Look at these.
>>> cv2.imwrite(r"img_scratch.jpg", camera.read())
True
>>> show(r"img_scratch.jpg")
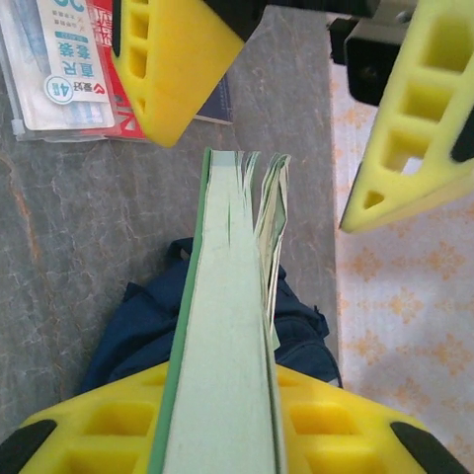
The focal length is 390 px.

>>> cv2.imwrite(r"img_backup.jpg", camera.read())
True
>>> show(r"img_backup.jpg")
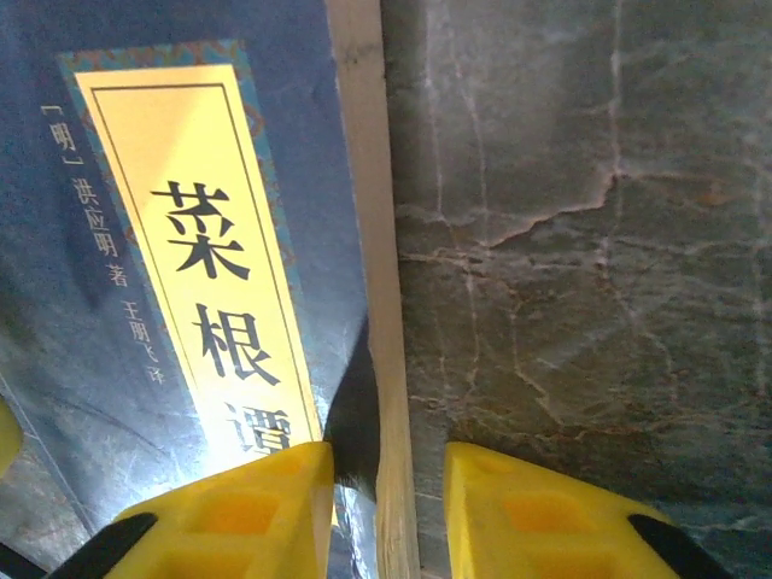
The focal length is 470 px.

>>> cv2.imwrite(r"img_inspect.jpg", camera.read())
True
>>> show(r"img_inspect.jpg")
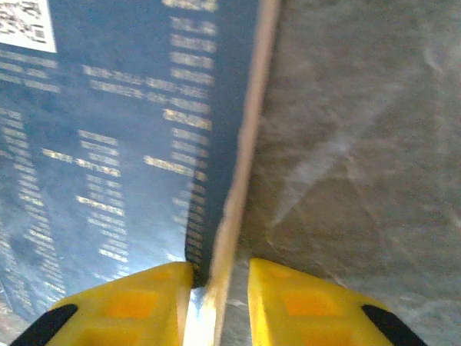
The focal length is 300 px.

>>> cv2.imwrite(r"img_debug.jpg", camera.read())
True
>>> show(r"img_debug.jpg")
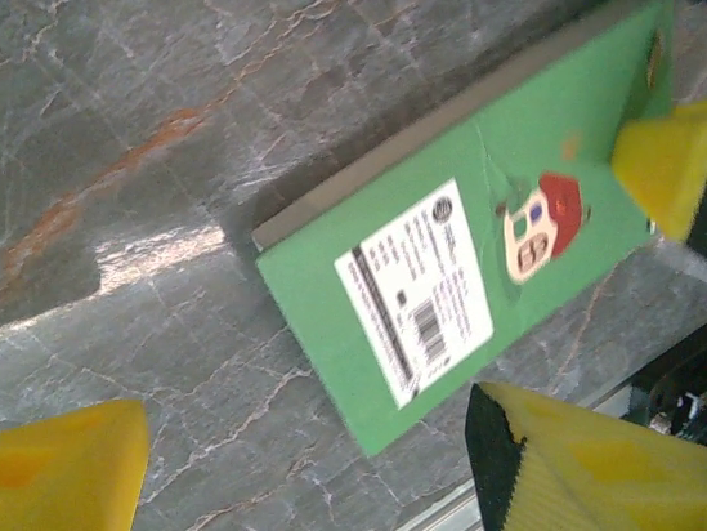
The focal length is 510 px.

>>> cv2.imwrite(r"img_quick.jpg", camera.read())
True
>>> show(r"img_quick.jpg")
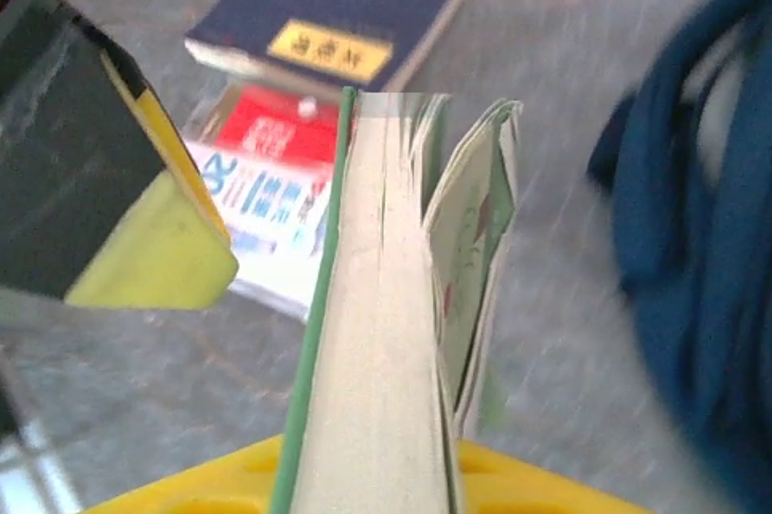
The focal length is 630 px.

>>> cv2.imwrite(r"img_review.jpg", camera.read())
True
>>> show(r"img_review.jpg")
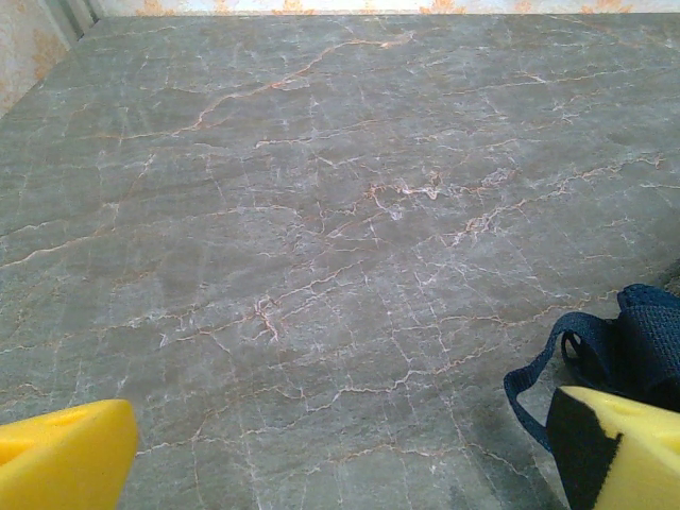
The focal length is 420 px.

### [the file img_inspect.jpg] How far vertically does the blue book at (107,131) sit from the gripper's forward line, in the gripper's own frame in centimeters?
up: 4.1cm

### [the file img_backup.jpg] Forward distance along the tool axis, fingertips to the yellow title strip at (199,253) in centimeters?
0.5cm

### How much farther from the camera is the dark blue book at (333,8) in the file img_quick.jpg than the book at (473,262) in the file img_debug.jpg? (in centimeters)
28.8cm

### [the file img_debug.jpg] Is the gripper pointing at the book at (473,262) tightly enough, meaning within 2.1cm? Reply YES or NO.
NO

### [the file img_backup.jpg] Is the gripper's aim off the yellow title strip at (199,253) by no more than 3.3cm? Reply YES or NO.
NO

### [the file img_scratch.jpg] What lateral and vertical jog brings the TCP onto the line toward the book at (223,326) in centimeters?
left: 0.0cm, up: 2.8cm

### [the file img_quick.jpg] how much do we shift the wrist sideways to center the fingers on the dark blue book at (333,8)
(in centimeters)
left: 2.7cm

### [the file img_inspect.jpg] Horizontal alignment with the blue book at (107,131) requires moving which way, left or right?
left

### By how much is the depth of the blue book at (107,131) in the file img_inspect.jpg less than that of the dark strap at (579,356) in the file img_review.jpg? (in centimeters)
7.1cm

